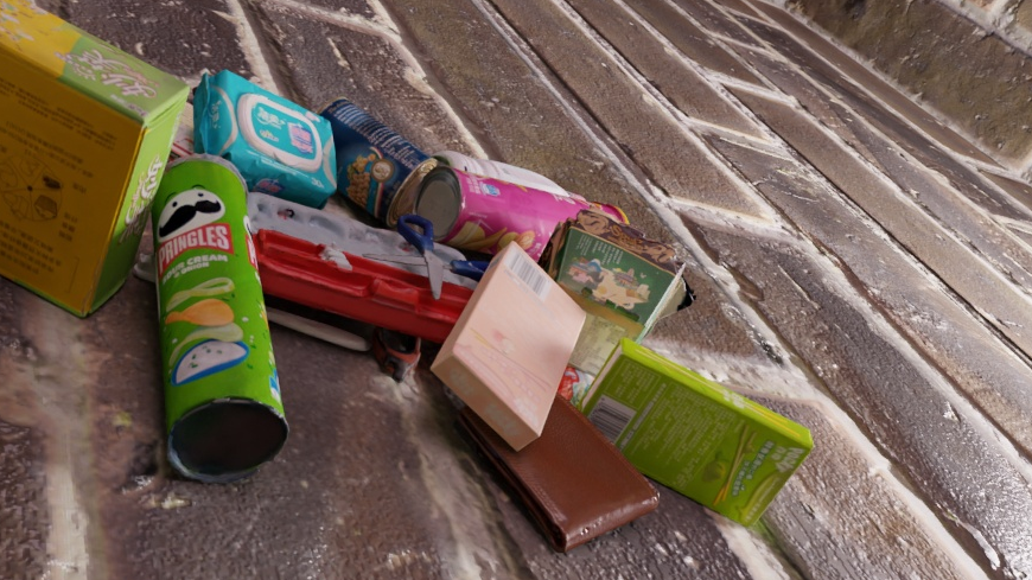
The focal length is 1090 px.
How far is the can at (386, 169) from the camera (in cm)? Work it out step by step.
Edge pixels: (320, 111), (420, 182)
True size across the line of sight ≈ 11.2 cm
Size in pixels = √((420 - 320)² + (182 - 111)²) = 123 px
Depth = focal length · true size / size in pixels = 1090 · 11.2 / 123 = 99.3 cm
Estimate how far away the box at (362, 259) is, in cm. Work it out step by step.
Edge pixels: (251, 227), (473, 291)
True size across the line of sight ≈ 17.9 cm
Size in pixels = √((473 - 251)² + (291 - 227)²) = 231 px
Depth = focal length · true size / size in pixels = 1090 · 17.9 / 231 = 84.5 cm
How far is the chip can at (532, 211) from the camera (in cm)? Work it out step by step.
Edge pixels: (424, 177), (625, 223)
True size across the line of sight ≈ 18.9 cm
Size in pixels = √((625 - 424)² + (223 - 177)²) = 206 px
Depth = focal length · true size / size in pixels = 1090 · 18.9 / 206 = 100.0 cm
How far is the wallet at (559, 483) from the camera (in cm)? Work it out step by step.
Edge pixels: (464, 405), (572, 548)
True size across the line of sight ≈ 12.5 cm
Size in pixels = √((572 - 464)² + (548 - 405)²) = 179 px
Depth = focal length · true size / size in pixels = 1090 · 12.5 / 179 = 76.1 cm
